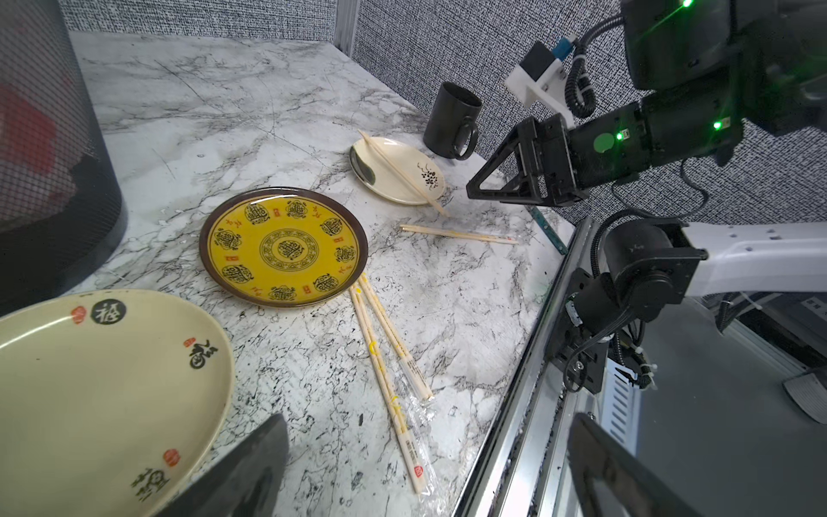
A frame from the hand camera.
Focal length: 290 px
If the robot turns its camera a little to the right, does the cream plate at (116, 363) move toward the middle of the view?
no
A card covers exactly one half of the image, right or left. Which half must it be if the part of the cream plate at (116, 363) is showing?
right
